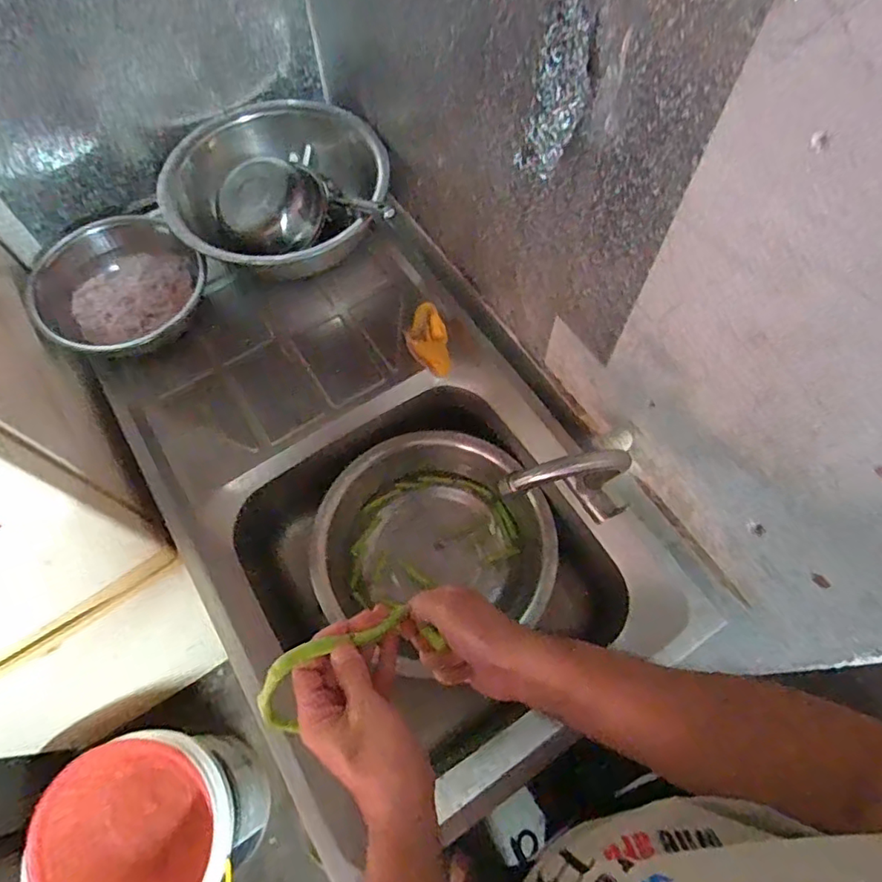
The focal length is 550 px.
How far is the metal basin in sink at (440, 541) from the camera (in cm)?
80.8
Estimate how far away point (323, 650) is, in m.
0.416
